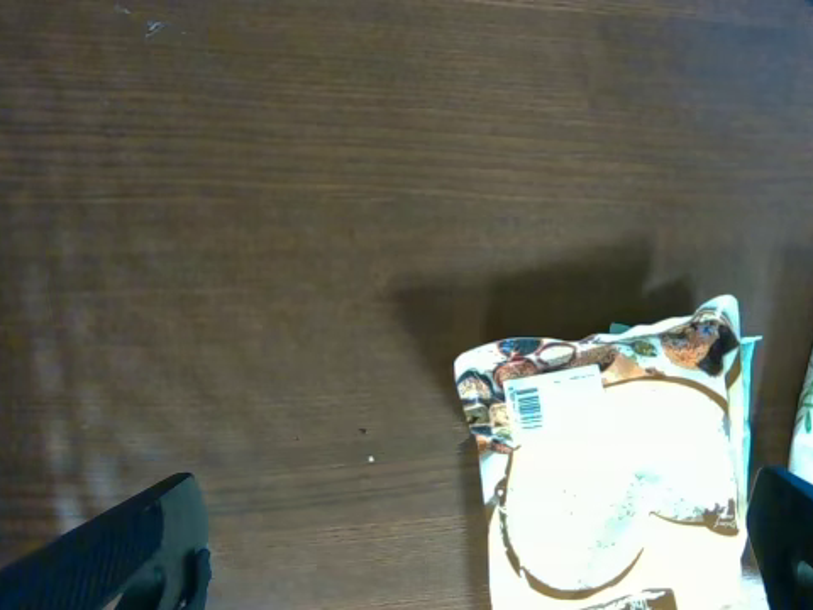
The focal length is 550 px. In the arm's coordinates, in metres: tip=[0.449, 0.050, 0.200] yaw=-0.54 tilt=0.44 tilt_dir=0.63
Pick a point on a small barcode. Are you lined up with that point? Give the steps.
Small barcode: at (530, 412)
Where the gripper would land: (407, 349)
Offset right in the picture ≈ 0.061 m
Offset up in the picture ≈ -0.029 m
Picture right, in the arm's axes = (cos(yaw), sin(yaw)) = (cos(-0.54), sin(-0.54)) = (0.858, -0.514)
Picture up, in the arm's axes = (-sin(yaw), cos(yaw)) = (0.514, 0.858)
Move = offset right · picture right + offset up · picture up = 0.061 · (0.858, -0.514) + (-0.029) · (0.514, 0.858) = (0.037, -0.056) m
Target = tip + move = (0.449, 0.050) + (0.037, -0.056) = (0.486, -0.006) m
Distance to move = √(0.037² + (-0.056)²) = 0.067 m
Lined up (within 0.02 m)? 0.067 ≥ 0.02, so no
